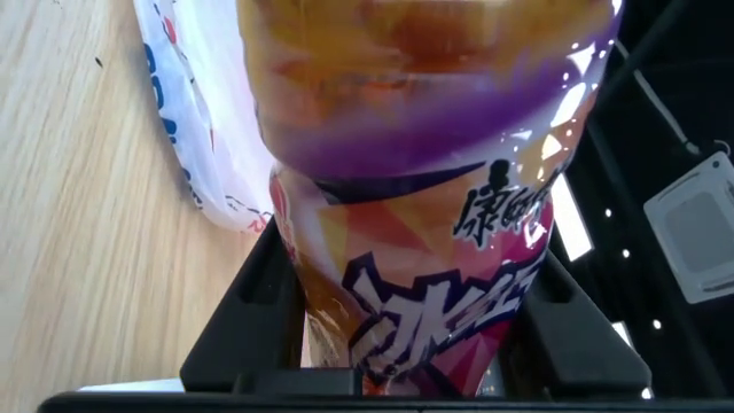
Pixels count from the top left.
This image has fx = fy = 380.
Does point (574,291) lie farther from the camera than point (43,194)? No
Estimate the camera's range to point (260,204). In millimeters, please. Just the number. 242
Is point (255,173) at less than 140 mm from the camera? No
